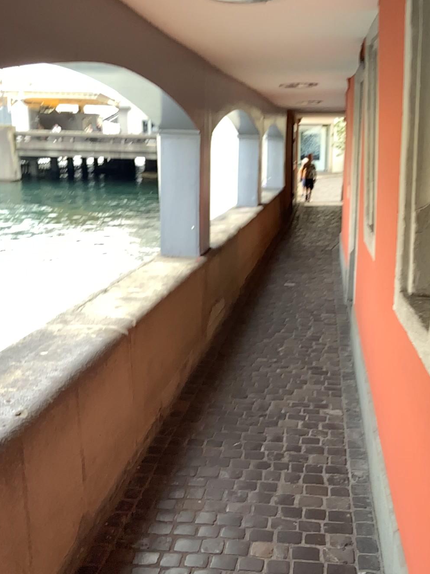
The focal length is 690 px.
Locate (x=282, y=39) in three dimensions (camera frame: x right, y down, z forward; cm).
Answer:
(38, -140, 400)

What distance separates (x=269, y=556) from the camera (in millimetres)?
2475

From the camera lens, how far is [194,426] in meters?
3.65

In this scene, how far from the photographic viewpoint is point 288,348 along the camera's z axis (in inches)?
192

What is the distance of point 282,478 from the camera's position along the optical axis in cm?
307

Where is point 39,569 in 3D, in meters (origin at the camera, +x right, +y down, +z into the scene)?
(-0.54, 0.87, 2.12)

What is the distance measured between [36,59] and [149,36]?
127cm

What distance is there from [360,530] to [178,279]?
1.98 m

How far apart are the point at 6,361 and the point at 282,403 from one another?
1.81 m

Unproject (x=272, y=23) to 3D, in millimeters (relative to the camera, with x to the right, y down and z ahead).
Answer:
(285, -1291, 3467)

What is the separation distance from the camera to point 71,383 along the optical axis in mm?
2434

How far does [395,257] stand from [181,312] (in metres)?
1.92

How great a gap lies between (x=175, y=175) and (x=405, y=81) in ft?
8.85

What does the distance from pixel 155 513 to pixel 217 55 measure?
3012 millimetres

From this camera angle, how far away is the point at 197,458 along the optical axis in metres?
3.27

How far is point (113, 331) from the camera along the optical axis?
3.03 metres

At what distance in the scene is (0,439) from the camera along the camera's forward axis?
194 centimetres

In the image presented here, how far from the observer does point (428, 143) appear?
218 cm
